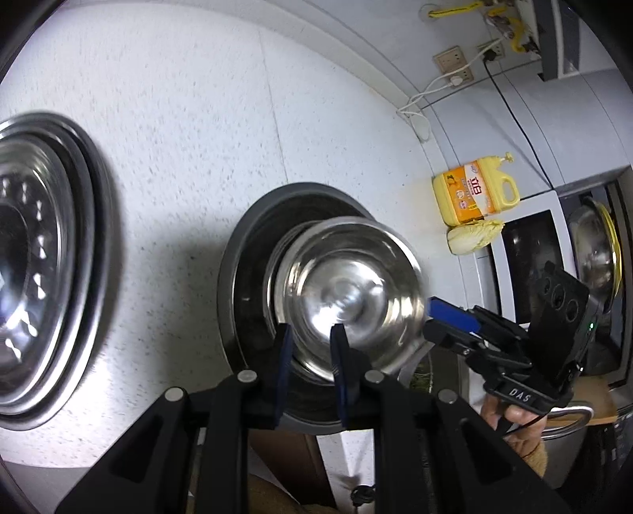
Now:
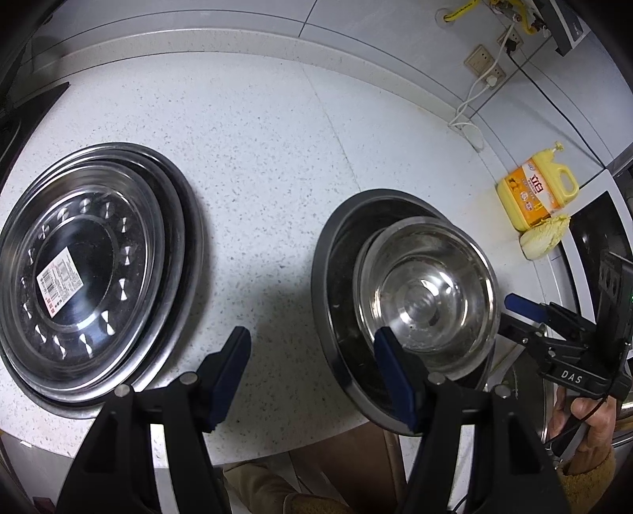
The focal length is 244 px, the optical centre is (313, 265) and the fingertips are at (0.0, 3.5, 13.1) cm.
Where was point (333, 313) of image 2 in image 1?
[241, 308]
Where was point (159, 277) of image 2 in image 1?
[71, 275]
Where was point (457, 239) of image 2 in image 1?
[390, 242]
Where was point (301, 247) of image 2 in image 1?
[214, 236]
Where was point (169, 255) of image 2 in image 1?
[80, 251]
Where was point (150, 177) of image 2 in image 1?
[66, 155]
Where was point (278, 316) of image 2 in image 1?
[187, 312]
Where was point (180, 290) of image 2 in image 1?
[91, 288]
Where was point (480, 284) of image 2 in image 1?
[409, 286]
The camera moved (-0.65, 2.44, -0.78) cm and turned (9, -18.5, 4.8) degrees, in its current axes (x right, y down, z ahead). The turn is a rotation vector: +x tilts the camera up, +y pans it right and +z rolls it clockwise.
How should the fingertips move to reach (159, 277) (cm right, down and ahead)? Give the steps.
In image 1: (71, 275)
Lens distortion: too large to triangulate
Estimated depth ≈ 12.6 cm
Right of the camera ≈ -9.3 cm
Down from the camera ≈ 0.7 cm
Offset = (right, down, depth) − fingertips = (-9.3, 0.7, 12.6) − (0.0, 3.5, 13.1) = (-9.3, -2.8, -0.5) cm
Would closing now pinch that exact spot? no
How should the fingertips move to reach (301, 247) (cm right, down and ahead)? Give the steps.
In image 1: (214, 236)
Lens distortion: small
With the camera's turn undone = (214, 236) rotated by (-9, 18.5, -4.8) degrees = (298, 280)
Disparity in y = 280 − 247 = 33 px
Pixels from centre = 280 − 265 = 15 px
Depth = (focal length × move down − pixels from centre × move ahead) / disparity = (244 × 2.44 − 15 × (-0.78)) / 33 = (595.36 − (-11.7)) / 33 = 607.06 / 33 = 18.4 cm
Right of the camera = (x − centre x) × depth / focal length = (301 − 313) × 18.4 / 244 = -0.9 cm
Down from the camera = (y − centre y) × depth / focal length = (247 − 265) × 18.4 / 244 = -1.4 cm
Offset = (right, down, depth) − fingertips = (-0.9, -1.4, 18.4) − (0.0, 3.5, 13.1) = (-0.9, -4.9, 5.3) cm
Would closing now pinch that exact spot? no
